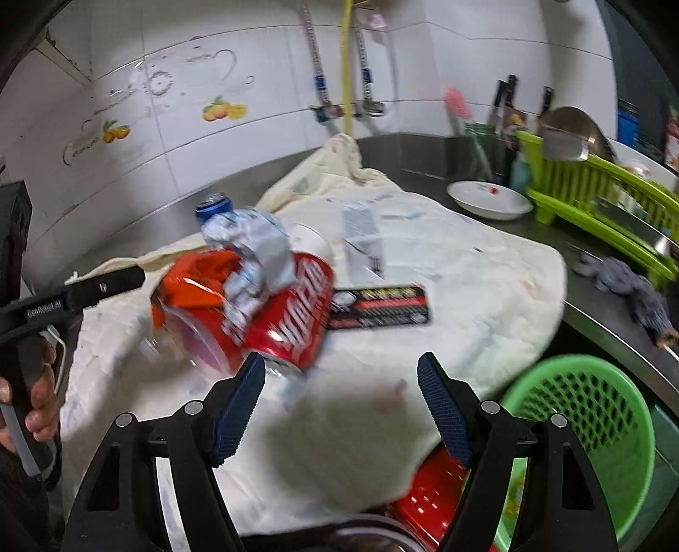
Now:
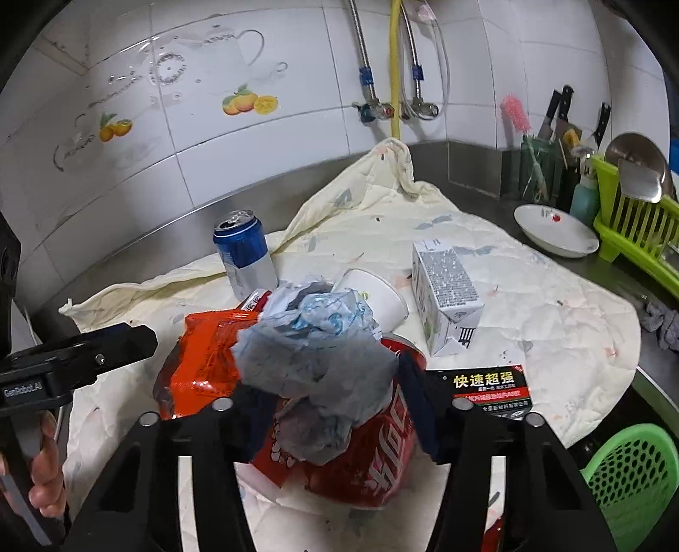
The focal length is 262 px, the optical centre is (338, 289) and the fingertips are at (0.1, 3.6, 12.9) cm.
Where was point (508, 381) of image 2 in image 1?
[409, 294]
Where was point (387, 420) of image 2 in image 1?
[296, 297]
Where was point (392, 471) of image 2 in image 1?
[301, 335]
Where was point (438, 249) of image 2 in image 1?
[358, 208]
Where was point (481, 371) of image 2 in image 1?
[386, 288]
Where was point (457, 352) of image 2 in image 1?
[373, 280]
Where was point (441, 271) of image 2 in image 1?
[354, 220]
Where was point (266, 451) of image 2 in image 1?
[218, 324]
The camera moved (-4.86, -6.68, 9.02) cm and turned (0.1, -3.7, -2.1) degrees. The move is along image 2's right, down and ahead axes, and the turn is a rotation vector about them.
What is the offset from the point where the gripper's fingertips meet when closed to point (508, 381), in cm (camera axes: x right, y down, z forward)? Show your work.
Same point in image 1: (409, 294)
Lens distortion: too large to triangulate
Depth by eye ≈ 17.3 cm
Right of the camera ≈ 14.1 cm
Down from the camera ≈ 7.6 cm
From the fingertips = (right, down, depth) − fingertips = (14.1, 7.6, 17.3) − (0.1, 3.6, 12.9) = (14.0, 4.0, 4.4) cm
Between the fingers? no
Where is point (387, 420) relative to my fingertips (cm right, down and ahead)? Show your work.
Same point in image 1: (296, 297)
Lens distortion: too large to triangulate
Depth by eye ≈ 13.1 cm
Right of the camera ≈ 2.7 cm
Down from the camera ≈ 7.3 cm
From the fingertips = (right, down, depth) − fingertips = (2.7, 7.3, 13.1) − (0.1, 3.6, 12.9) = (2.6, 3.7, 0.2) cm
Between the fingers? no
